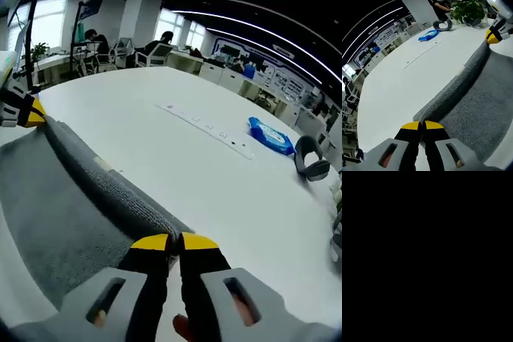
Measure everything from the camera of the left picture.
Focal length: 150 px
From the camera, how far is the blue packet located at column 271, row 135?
About 386 mm from the camera.

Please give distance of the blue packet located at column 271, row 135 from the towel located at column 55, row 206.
Around 542 mm, point to point.

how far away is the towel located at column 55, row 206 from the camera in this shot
Roughly 149 mm from the viewpoint.

